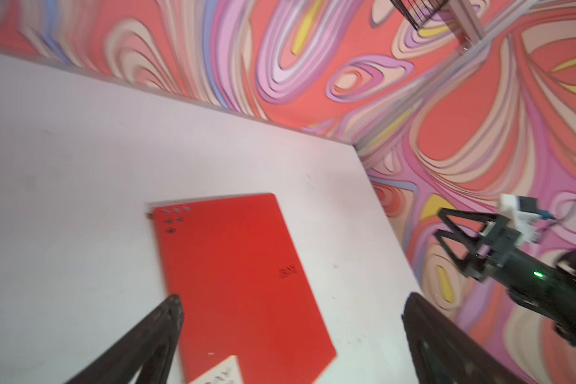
Measured only along the gripper's pointing direction, how far away from the fingertips is the folder at (240, 279) (millimetres)? Return JSON.
=> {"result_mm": 202}
Could you tell me how far to the left or right the folder at (240, 279) is from the fingers (millimetres)? Return JSON. Count left as positive.
=> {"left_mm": 81}
